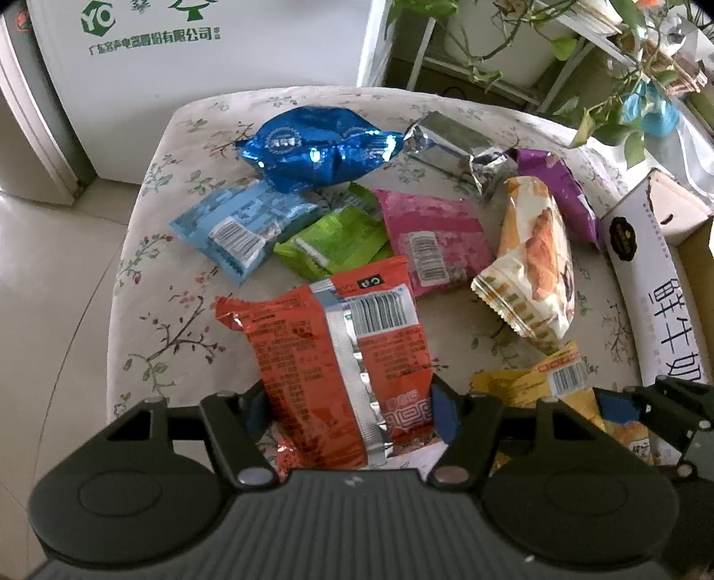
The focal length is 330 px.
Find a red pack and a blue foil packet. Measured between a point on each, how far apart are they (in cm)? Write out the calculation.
Red pack: pixel (340, 349), depth ≈ 13.0 cm
Blue foil packet: pixel (306, 147), depth ≈ 16.9 cm
Offset across the image ≈ 10.6 cm
Depth offset = 16.9 - 13.0 = 3.9 cm
Total distance = √(offset across the image² + depth offset²) = √(10.6² + 3.9²) = 11.3 cm
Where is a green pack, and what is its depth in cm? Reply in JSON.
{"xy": [348, 238], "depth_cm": 18.9}
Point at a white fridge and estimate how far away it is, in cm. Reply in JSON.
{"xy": [125, 63], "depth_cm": 26.6}
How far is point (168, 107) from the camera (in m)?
0.339
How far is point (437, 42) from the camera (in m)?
0.448
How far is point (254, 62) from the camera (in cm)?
27.5
